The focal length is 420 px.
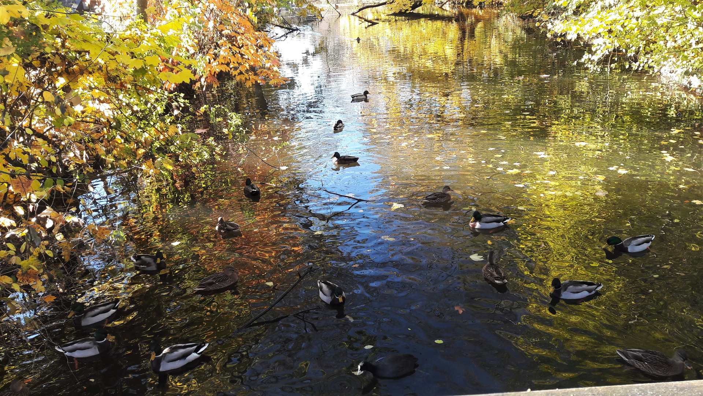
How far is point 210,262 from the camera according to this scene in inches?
297

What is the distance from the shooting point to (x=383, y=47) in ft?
117

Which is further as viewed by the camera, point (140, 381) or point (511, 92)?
point (511, 92)

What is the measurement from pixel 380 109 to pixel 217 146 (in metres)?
7.15

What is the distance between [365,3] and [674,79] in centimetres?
5756

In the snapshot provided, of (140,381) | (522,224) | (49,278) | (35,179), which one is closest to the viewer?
(35,179)

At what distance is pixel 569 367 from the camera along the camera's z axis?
478 centimetres

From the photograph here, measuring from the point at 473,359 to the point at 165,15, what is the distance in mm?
9780

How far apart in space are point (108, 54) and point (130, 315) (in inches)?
146

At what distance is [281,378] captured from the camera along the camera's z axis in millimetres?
4934

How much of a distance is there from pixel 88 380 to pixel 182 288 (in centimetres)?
192

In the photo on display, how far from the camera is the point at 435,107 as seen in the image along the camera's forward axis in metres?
16.9

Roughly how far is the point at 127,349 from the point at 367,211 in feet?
16.3

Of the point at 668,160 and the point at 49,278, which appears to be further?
the point at 668,160

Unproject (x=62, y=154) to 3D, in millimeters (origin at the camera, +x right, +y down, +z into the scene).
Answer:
(-5336, -800, 7801)

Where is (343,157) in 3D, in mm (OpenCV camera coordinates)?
(-215, -1106, 11570)

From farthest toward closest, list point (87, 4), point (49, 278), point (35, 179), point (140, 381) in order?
1. point (87, 4)
2. point (49, 278)
3. point (140, 381)
4. point (35, 179)

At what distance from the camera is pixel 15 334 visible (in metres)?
5.75

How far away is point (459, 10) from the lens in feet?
215

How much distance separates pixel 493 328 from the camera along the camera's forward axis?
5.46 metres

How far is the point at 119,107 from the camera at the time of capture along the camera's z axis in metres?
6.17

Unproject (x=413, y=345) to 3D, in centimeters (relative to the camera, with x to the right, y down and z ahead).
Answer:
(78, 185, 530)
